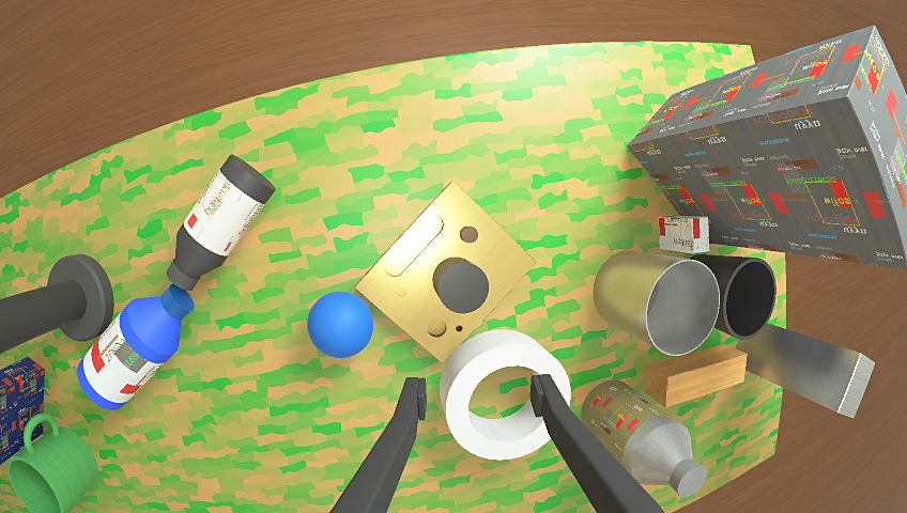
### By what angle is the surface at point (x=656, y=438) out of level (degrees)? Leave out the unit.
58

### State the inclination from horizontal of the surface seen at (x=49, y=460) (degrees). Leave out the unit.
88

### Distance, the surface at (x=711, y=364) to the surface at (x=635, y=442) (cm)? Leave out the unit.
15.0

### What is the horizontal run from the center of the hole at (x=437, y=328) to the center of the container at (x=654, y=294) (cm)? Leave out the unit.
19.9

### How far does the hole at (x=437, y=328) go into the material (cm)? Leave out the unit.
0.8

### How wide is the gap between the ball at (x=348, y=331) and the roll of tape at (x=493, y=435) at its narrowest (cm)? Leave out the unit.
7.7

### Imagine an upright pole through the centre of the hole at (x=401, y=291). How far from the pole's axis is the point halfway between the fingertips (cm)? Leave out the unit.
2.4

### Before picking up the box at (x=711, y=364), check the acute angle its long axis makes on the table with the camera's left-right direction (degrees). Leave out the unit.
5

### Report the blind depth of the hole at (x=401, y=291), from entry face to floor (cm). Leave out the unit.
0.3

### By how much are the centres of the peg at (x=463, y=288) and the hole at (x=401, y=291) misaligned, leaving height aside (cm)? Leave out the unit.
4.8

